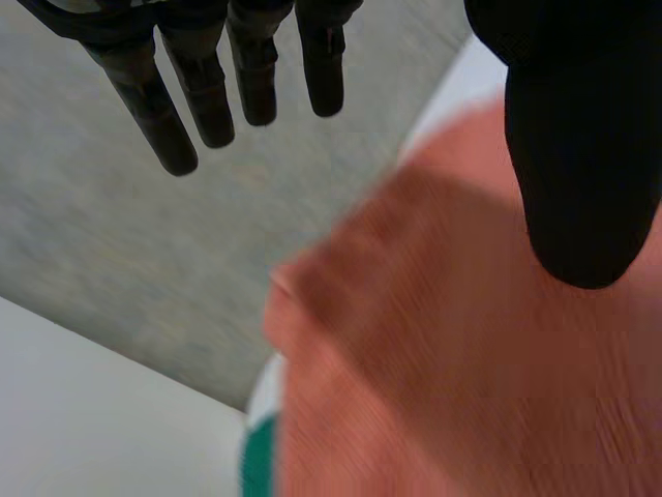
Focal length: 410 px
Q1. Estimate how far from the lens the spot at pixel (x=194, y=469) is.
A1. 14.0 in

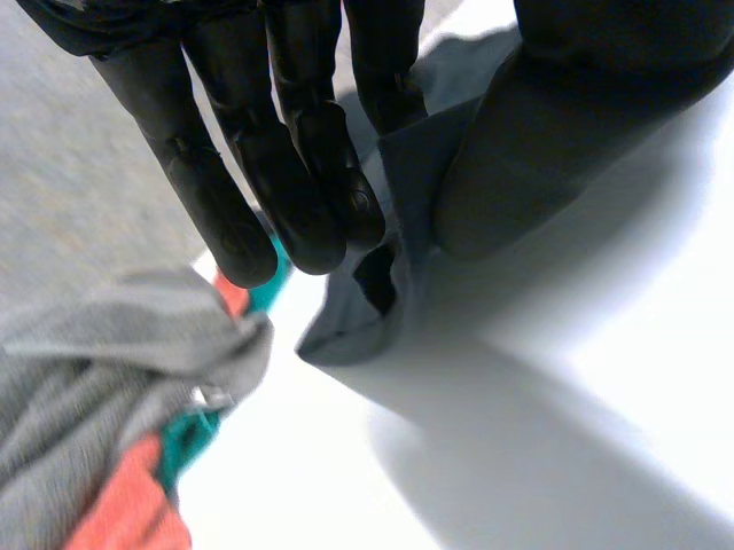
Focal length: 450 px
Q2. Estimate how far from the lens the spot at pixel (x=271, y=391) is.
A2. 12.5 in

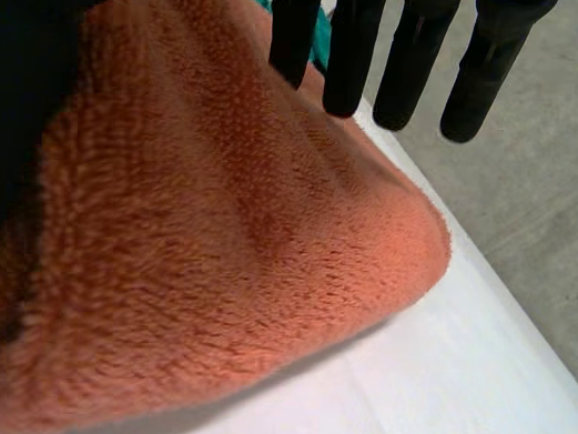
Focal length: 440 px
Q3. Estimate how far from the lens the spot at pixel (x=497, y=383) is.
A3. 11.2 in

